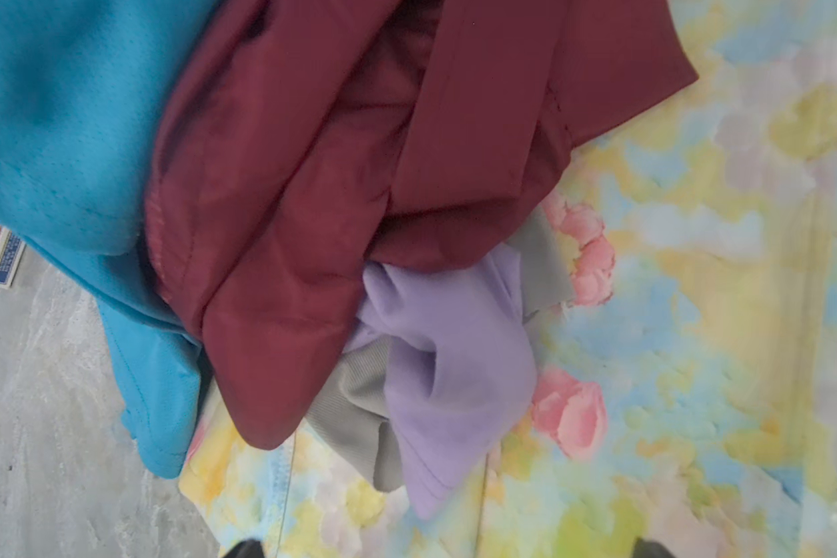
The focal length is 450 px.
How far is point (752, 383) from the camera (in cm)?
15.0
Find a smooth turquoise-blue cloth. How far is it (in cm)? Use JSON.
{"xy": [21, 25], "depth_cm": 8.4}
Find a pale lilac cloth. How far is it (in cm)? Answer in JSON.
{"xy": [461, 359], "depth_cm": 12.7}
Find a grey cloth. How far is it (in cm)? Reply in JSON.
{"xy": [345, 417], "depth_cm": 20.4}
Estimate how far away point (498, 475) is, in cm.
18.2
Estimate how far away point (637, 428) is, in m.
0.16
